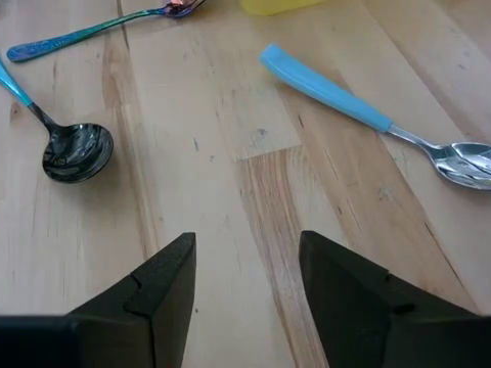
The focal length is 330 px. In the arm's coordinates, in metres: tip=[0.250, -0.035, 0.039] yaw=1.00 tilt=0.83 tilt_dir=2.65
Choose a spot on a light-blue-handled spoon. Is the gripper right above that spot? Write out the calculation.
Light-blue-handled spoon: at (483, 167)
Going straight down, the gripper lands at: (250, 280)
Offset right in the picture ≈ 0.116 m
Offset up in the picture ≈ 0.049 m
Picture right, in the arm's axes = (cos(yaw), sin(yaw)) = (cos(1.00), sin(1.00)) = (0.540, 0.841)
Picture up, in the arm's axes = (-sin(yaw), cos(yaw)) = (-0.841, 0.540)
Move = offset right × picture right + offset up × picture up = 0.116 × (0.540, 0.841) + 0.049 × (-0.841, 0.540) = (0.021, 0.124) m
New position = tip + move = (0.250, -0.035) + (0.021, 0.124) = (0.271, 0.089) m
Distance to move = √(0.021² + 0.124²) = 0.126 m
Lined up (within 0.02 m)? 0.126 ≥ 0.02, so no
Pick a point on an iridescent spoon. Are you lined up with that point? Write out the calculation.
Iridescent spoon: at (80, 35)
Going straight down, the gripper lands at: (250, 280)
Offset right in the picture ≈ -0.120 m
Offset up in the picture ≈ 0.185 m
Picture right, in the arm's axes = (cos(yaw), sin(yaw)) = (cos(1.00), sin(1.00)) = (0.540, 0.841)
Picture up, in the arm's axes = (-sin(yaw), cos(yaw)) = (-0.841, 0.540)
Move = offset right × picture right + offset up × picture up = -0.120 × (0.540, 0.841) + 0.185 × (-0.841, 0.540) = (-0.220, -0.001) m
New position = tip + move = (0.250, -0.035) + (-0.220, -0.001) = (0.030, -0.036) m
Distance to move = √((-0.220)² + (-0.001)²) = 0.220 m
Lined up (within 0.02 m)? 0.220 ≥ 0.02, so no
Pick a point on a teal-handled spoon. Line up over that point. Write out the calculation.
Teal-handled spoon: at (80, 144)
Going straight down, the gripper lands at: (250, 280)
Offset right in the picture ≈ -0.091 m
Offset up in the picture ≈ 0.073 m
Picture right, in the arm's axes = (cos(yaw), sin(yaw)) = (cos(1.00), sin(1.00)) = (0.540, 0.841)
Picture up, in the arm's axes = (-sin(yaw), cos(yaw)) = (-0.841, 0.540)
Move = offset right × picture right + offset up × picture up = -0.091 × (0.540, 0.841) + 0.073 × (-0.841, 0.540) = (-0.111, -0.037) m
New position = tip + move = (0.250, -0.035) + (-0.111, -0.037) = (0.139, -0.072) m
Distance to move = √((-0.111)² + (-0.037)²) = 0.117 m
Already lined up (within 0.02 m)? 0.117 ≥ 0.02, so no
